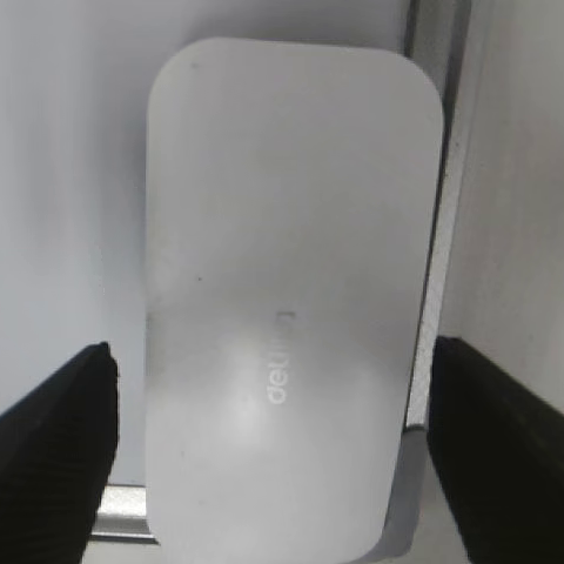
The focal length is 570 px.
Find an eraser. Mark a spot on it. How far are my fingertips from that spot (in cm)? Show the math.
Where the fingertips would meet: pixel (270, 381), depth ≈ 12.1 cm
Eraser: pixel (291, 235), depth ≈ 12.4 cm
Forward = object depth - fingertip depth = 12.4 - 12.1 = 0.3 cm
Right of the fingertips ≈ 0.5 cm
Down from the fingertips ≈ -3.1 cm
Total distance = sqrt(forward^2 + right^2 + down^2) = sqrt(0.3^2 + 0.5^2 + (-3.1)^2) = 3.2 cm
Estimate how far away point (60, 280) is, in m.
0.16
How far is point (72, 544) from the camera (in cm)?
9.6
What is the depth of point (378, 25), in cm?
13.9
